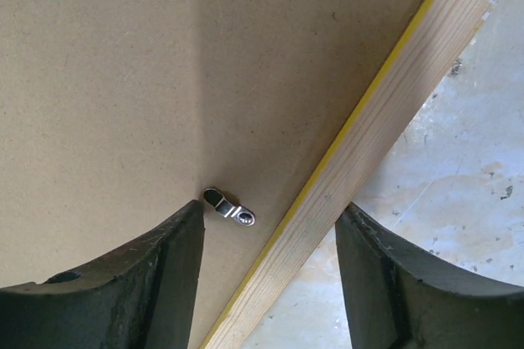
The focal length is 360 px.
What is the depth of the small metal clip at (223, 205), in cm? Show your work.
Real size: about 2.5 cm
Opposite edges: (203, 192), (252, 223)
Apparent size = sqrt((252 - 203)^2 + (223 - 192)^2) = 58 px
Depth = focal length * real size / apparent size = 360 * 2.5 / 58 = 15.5 cm
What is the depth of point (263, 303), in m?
0.18
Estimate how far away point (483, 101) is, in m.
0.12
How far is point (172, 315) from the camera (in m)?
0.10
